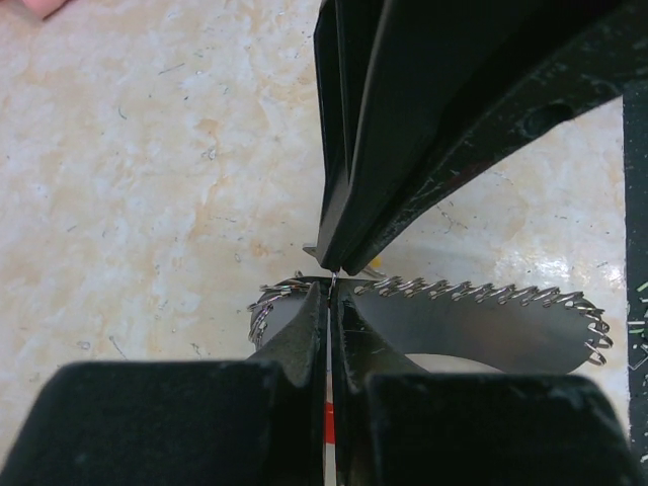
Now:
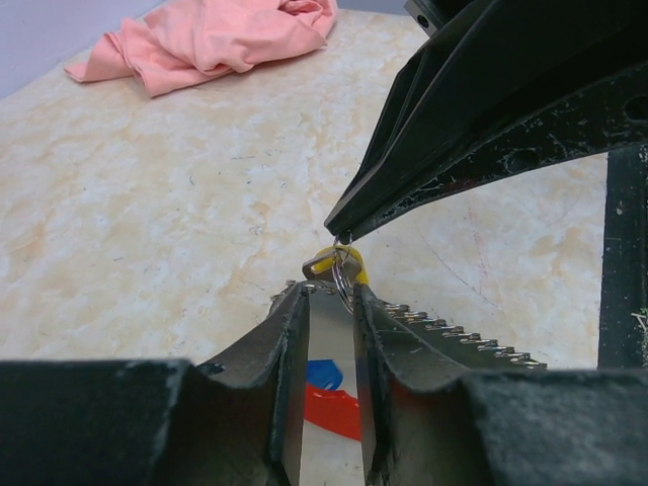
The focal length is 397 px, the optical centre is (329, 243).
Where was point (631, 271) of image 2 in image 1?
out of view
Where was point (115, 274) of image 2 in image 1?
[75, 246]
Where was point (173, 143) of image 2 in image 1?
[87, 72]
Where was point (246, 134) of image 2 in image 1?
[167, 36]
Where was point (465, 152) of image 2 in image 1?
moved
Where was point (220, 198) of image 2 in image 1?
[159, 127]
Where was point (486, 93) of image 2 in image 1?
moved
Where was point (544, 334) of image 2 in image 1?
[559, 194]
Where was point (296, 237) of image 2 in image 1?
[255, 151]
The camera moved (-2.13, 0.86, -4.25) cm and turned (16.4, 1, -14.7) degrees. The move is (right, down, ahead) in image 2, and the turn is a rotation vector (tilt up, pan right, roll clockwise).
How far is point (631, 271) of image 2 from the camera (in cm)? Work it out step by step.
Same point in image 1: out of view, so can't triangulate
Depth by eye ≈ 30.8 cm
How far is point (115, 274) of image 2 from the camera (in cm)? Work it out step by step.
Same point in image 1: (75, 246)
Lens distortion: small
Without the rotation = (75, 246) rotated by (-16.4, -1, 14.7) degrees = (53, 293)
Disparity in x = 53 - 115 = -62 px
Pixels from centre = 53 - 329 = -276 px
Depth = (focal length * move right - pixels from centre * move ahead) / disparity = (397 * (-2.13) - (-276) * (-4.25)) / (-62) = (-845.61 - 1173) / (-62) = -2018.61 / (-62) = 32.6 cm
